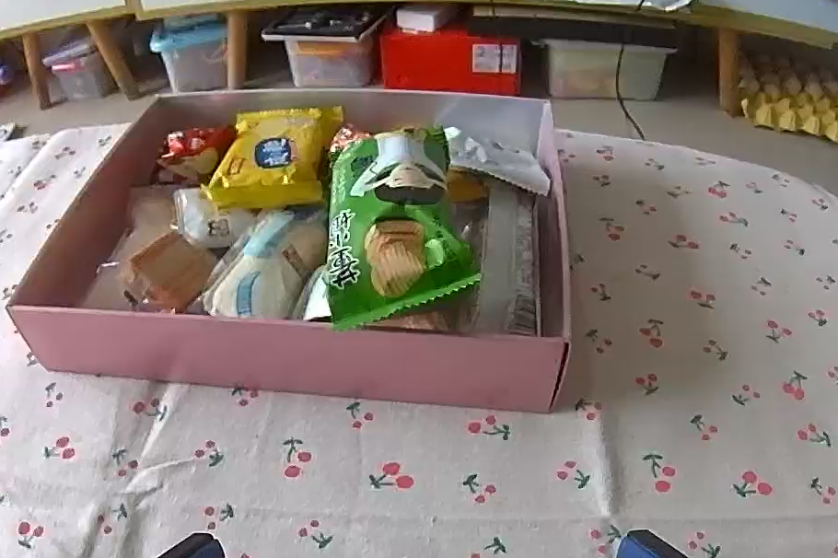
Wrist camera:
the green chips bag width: 0.047 m.
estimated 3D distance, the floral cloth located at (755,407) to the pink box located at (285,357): 0.213 m.
